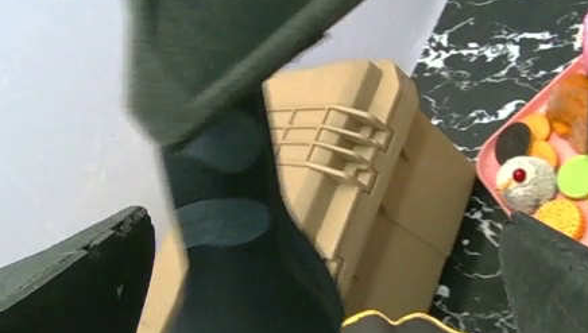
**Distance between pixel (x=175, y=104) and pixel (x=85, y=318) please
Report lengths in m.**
~0.044 metres

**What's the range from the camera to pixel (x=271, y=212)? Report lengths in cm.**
~11.9 centimetres

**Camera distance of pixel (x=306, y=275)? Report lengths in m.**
~0.126 metres

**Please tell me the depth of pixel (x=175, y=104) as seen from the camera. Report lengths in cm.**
~10.4 centimetres

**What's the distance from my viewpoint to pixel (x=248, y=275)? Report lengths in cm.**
~11.9 centimetres

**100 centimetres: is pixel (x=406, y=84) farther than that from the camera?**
no

